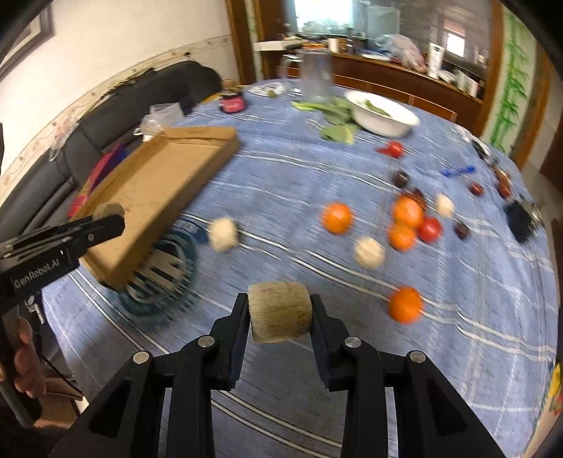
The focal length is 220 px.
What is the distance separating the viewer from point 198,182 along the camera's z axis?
0.288 metres

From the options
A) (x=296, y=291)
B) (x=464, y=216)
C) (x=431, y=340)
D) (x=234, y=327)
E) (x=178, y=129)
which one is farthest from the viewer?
(x=178, y=129)

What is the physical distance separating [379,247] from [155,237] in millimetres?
257

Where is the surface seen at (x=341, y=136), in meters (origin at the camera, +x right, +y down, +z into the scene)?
(0.109, -0.167, 0.361)

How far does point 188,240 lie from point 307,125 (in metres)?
0.313

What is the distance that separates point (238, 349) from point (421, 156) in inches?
16.20

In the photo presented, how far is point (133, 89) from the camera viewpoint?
0.836 m

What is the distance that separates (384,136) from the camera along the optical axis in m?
0.364

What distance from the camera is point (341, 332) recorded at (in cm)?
7.9

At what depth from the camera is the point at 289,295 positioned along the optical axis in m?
0.102

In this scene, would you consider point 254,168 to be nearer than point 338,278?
No

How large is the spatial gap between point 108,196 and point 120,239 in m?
0.137

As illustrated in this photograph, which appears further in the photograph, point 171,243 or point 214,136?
point 214,136

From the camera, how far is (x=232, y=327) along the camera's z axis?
0.082 m

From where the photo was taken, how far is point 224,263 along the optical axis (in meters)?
0.223

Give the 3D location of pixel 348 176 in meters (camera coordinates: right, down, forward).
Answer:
(0.095, -0.076, 0.296)

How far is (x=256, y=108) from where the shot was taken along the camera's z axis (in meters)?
0.484

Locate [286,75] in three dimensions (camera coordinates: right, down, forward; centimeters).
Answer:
(1.4, -36.3, 42.6)

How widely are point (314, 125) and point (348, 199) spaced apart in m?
0.213

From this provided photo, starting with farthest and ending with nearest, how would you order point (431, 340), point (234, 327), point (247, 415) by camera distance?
point (431, 340)
point (247, 415)
point (234, 327)

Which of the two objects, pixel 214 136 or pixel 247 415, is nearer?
pixel 247 415

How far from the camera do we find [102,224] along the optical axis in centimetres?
12.5

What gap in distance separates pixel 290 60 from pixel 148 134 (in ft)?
2.219
